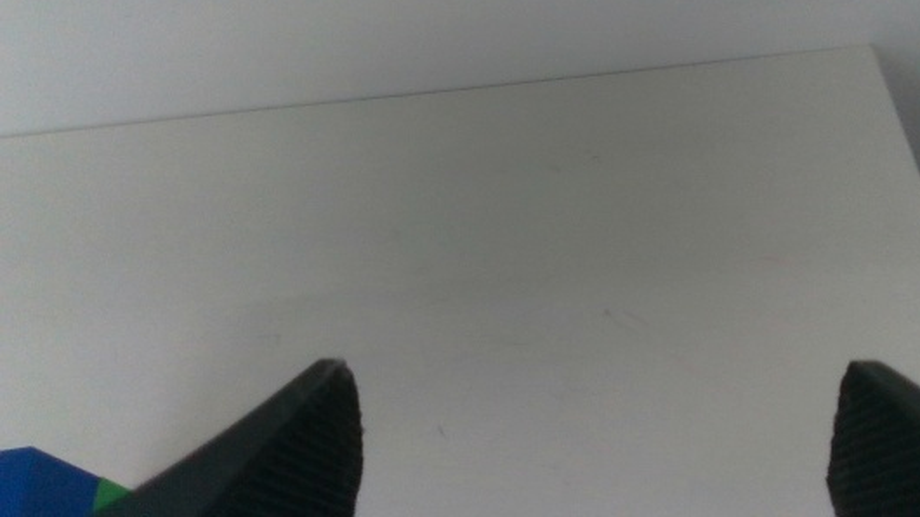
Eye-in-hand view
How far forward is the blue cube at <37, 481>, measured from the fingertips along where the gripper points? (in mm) About 197 millimeters
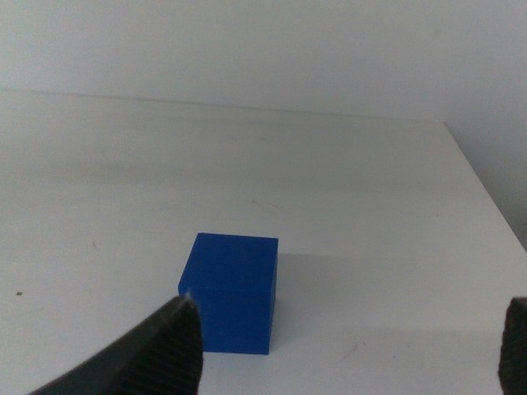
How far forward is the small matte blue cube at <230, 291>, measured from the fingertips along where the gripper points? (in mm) About 133 millimeters
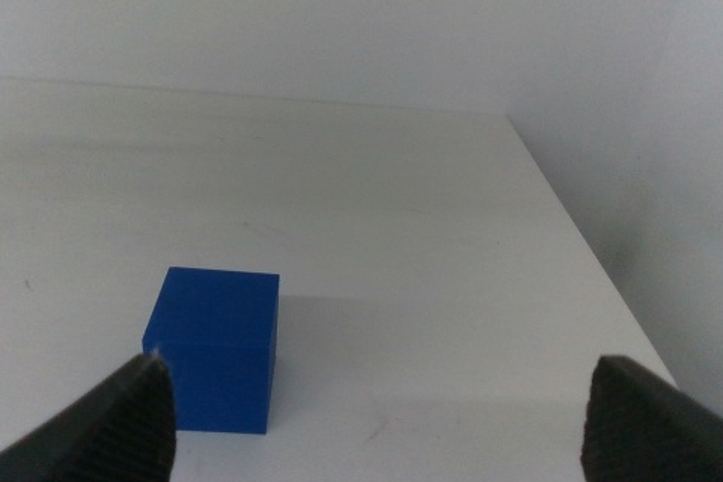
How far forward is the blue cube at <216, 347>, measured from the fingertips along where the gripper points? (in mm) About 133 millimeters
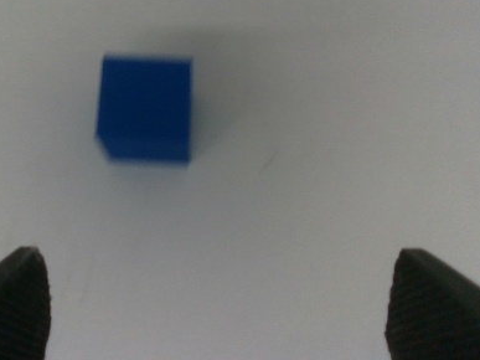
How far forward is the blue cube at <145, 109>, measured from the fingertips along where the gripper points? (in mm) About 183 millimeters
